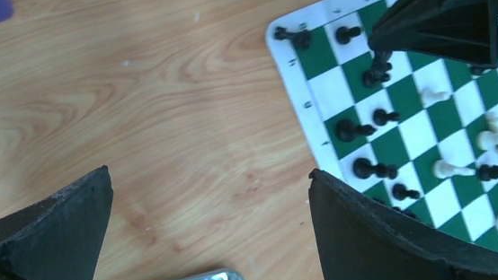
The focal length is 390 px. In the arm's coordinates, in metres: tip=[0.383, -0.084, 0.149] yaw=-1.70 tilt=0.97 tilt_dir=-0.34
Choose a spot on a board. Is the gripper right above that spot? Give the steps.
Board: pixel (459, 206)
Spot straight below the gripper: (153, 163)
Error right in the image ≈ 0.308 m
Error up in the image ≈ -0.042 m
Image right, in the arm's axes = (cos(yaw), sin(yaw)) = (cos(-1.70), sin(-1.70)) = (-0.129, -0.992)
Image up, in the arm's axes = (-sin(yaw), cos(yaw)) = (0.992, -0.129)
Move = error right * image right + error up * image up = 0.308 * (-0.129, -0.992) + (-0.042) * (0.992, -0.129) = (-0.081, -0.300) m
Target = tip + move = (0.383, -0.084) + (-0.081, -0.300) = (0.302, -0.384) m
Distance to move = sqrt((-0.081)^2 + (-0.300)^2) = 0.311 m
Lined up (within 0.02 m)? 0.311 >= 0.02, so no
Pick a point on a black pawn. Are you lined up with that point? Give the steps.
Black pawn: pixel (345, 33)
Spot straight below the gripper: (153, 163)
Error right in the image ≈ 0.159 m
Error up in the image ≈ 0.111 m
Image right, in the arm's axes = (cos(yaw), sin(yaw)) = (cos(-1.70), sin(-1.70)) = (-0.129, -0.992)
Image up, in the arm's axes = (-sin(yaw), cos(yaw)) = (0.992, -0.129)
Move = error right * image right + error up * image up = 0.159 * (-0.129, -0.992) + 0.111 * (0.992, -0.129) = (0.090, -0.172) m
Target = tip + move = (0.383, -0.084) + (0.090, -0.172) = (0.473, -0.256) m
Distance to move = sqrt(0.090^2 + (-0.172)^2) = 0.194 m
Lined up (within 0.02 m)? 0.194 >= 0.02, so no
